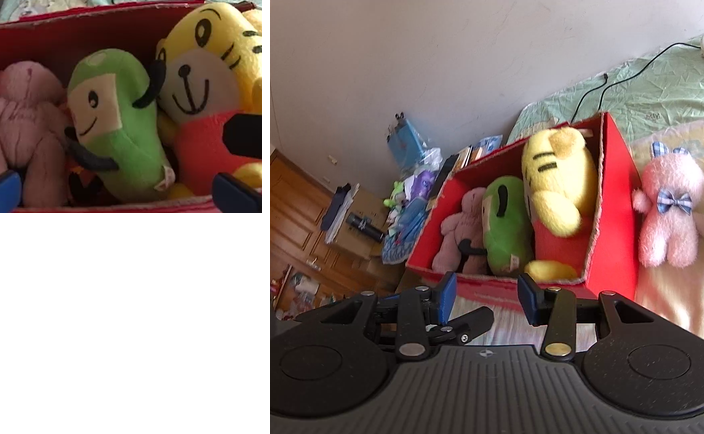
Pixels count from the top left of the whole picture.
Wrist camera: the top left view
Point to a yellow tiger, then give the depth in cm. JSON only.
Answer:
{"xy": [214, 66], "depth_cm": 20.5}

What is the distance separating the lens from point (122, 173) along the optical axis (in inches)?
8.30

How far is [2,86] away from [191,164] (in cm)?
18.0

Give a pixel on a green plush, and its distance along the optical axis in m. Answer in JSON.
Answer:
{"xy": [118, 115], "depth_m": 0.218}

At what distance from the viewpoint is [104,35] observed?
0.292 meters

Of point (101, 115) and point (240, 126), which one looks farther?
point (101, 115)

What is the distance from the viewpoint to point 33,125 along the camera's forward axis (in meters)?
0.248

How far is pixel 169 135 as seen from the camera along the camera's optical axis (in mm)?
244

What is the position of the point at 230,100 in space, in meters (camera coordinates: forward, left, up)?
(0.205, -0.070, 0.004)

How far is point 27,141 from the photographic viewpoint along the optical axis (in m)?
0.241

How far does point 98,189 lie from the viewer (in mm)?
229

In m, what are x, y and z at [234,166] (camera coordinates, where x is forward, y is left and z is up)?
(0.201, -0.073, -0.042)

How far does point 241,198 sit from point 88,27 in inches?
8.85

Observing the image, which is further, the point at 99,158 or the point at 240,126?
the point at 99,158

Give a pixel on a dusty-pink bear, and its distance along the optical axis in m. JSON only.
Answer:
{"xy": [16, 115], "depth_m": 0.248}

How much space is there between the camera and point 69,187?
0.244 m

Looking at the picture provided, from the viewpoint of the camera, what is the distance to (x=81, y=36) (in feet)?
0.957

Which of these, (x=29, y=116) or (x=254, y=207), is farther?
(x=29, y=116)

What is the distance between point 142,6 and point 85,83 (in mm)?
97

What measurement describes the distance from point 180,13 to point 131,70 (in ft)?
0.294
